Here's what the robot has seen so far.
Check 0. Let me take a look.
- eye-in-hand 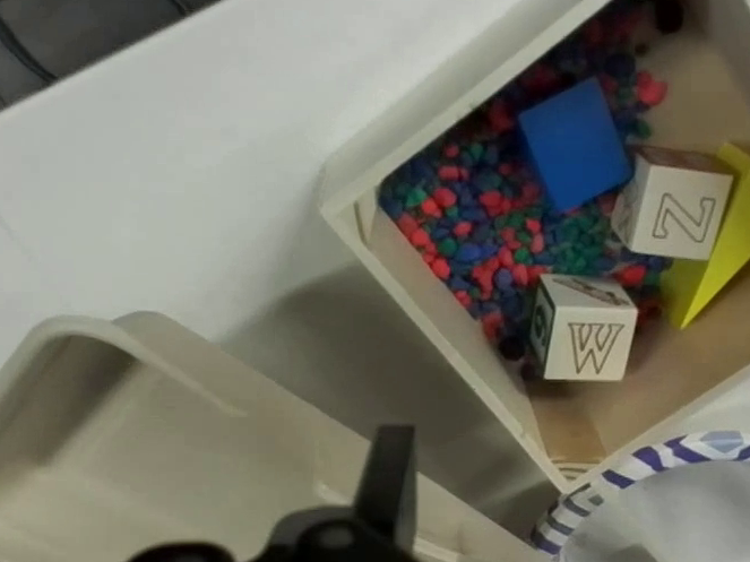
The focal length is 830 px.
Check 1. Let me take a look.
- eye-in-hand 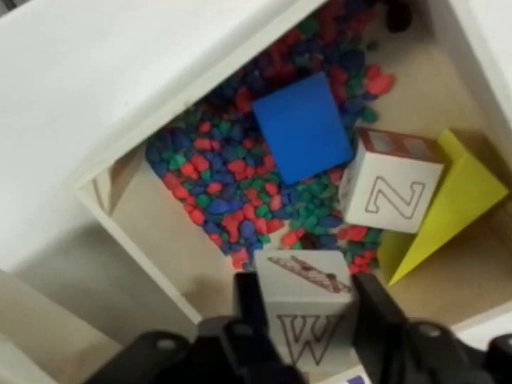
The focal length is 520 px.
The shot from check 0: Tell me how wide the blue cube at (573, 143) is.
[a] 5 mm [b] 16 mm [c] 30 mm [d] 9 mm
c
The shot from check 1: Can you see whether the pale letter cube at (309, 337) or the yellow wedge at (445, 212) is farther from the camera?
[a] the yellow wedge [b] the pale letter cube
a
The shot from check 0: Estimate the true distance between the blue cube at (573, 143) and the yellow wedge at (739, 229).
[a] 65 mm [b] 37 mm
a
